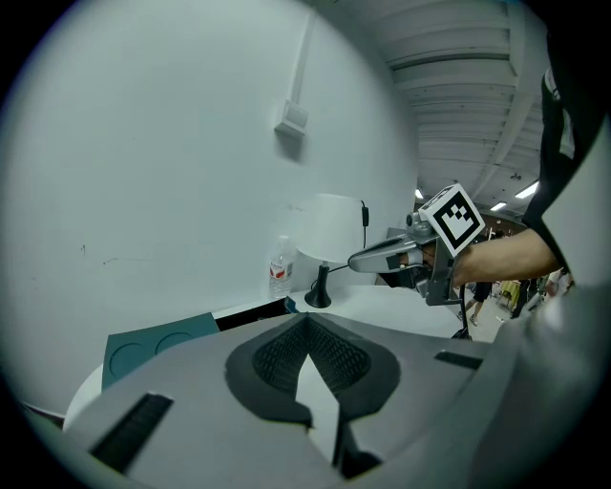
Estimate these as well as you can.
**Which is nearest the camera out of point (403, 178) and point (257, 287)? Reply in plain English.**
Looking at point (403, 178) and point (257, 287), what sits nearer the lens is point (257, 287).

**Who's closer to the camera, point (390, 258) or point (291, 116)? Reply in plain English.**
Of point (390, 258) and point (291, 116), the lower depth value goes to point (390, 258).

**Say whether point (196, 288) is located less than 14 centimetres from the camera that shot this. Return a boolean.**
false

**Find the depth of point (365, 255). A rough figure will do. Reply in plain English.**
The range from the camera to point (365, 255) is 19 centimetres.

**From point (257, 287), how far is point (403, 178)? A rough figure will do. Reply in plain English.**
The actual distance between point (257, 287) and point (403, 178) is close to 146 centimetres.

